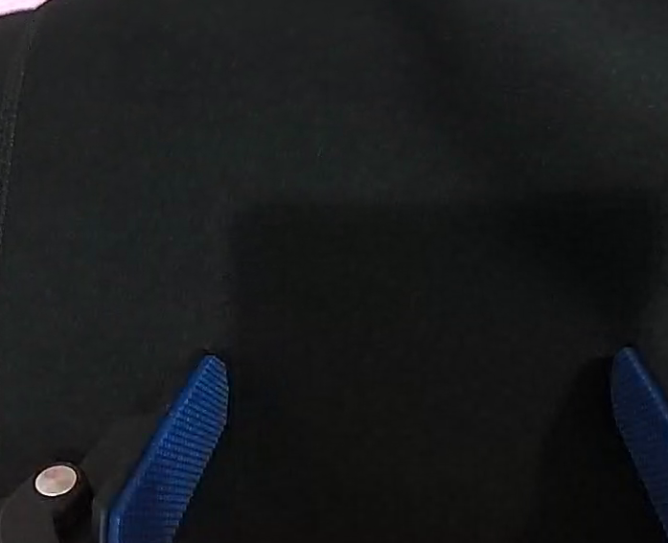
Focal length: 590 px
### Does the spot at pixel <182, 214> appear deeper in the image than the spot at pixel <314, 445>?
Yep.

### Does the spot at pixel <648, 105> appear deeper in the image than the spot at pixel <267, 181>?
Nope.

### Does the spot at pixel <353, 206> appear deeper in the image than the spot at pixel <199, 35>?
Nope.

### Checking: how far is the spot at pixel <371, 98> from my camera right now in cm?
Approximately 13.7 cm.

